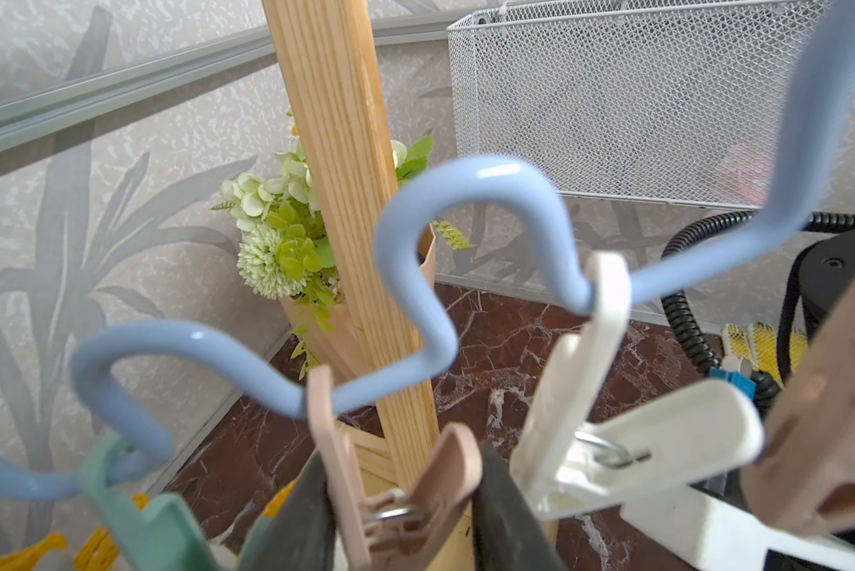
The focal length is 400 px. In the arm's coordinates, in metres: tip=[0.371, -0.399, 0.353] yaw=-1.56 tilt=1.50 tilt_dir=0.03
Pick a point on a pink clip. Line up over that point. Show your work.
Pink clip: pixel (445, 475)
Spot straight below the gripper: (405, 467)
Offset right in the image ≈ 0.011 m
Offset up in the image ≈ -0.012 m
Image right, in the arm's axes = (cos(yaw), sin(yaw)) = (cos(-1.56), sin(-1.56)) = (0.011, -1.000)
Image up, in the arm's axes = (-sin(yaw), cos(yaw)) = (1.000, 0.011)
Move = offset right · image right + offset up · image up = 0.011 · (0.011, -1.000) + (-0.012) · (1.000, 0.011) = (-0.012, -0.011) m
New position = tip + move = (0.371, -0.399) + (-0.012, -0.011) = (0.359, -0.410) m
Distance to move = √((-0.012)² + (-0.011)²) = 0.016 m
Lined up to begin with (within 0.02 m)? 0.016 < 0.02, so yes
